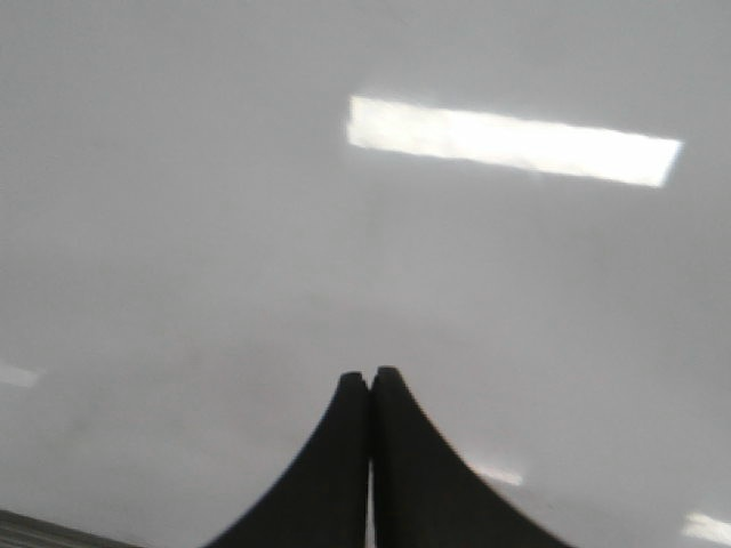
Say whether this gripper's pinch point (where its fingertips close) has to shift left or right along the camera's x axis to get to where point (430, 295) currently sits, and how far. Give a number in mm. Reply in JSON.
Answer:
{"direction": "right", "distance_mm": 20}

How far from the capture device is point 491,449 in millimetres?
180

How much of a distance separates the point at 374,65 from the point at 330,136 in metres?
0.034

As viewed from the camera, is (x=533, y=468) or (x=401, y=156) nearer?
(x=533, y=468)

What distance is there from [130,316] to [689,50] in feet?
0.750

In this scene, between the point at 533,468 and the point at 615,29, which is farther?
the point at 615,29

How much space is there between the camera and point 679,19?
0.708ft

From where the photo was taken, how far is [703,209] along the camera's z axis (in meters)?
0.196

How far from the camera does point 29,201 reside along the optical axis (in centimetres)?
21.7

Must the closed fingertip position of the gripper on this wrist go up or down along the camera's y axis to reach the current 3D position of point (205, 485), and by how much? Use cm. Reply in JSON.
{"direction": "down", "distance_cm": 4.1}

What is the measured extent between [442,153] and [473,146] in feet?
0.039

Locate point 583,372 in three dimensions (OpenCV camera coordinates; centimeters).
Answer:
(7.0, 3.6, 18.5)

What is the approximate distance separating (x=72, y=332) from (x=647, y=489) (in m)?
0.199

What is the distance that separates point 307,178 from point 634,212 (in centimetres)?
11.8

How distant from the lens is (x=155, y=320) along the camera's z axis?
0.200m

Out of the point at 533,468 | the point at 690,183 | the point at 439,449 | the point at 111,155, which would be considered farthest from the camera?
the point at 111,155

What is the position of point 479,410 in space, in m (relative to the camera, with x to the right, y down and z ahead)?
(0.036, 0.049, 0.184)

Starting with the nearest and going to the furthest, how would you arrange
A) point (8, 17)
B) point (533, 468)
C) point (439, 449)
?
point (439, 449) < point (533, 468) < point (8, 17)

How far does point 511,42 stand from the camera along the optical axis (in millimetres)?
219

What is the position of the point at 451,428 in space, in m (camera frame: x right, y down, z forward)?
(0.027, 0.054, 0.183)

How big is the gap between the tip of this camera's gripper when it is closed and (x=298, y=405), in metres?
0.077

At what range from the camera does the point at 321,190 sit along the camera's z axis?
8.23 inches

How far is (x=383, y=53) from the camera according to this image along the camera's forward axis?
0.223 meters

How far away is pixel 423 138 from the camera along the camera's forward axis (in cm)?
21.2

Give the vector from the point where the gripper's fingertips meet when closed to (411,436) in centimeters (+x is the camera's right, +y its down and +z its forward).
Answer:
(0.6, -0.5, -3.1)

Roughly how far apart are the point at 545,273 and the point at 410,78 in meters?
0.091

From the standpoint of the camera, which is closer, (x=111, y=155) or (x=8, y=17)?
(x=111, y=155)
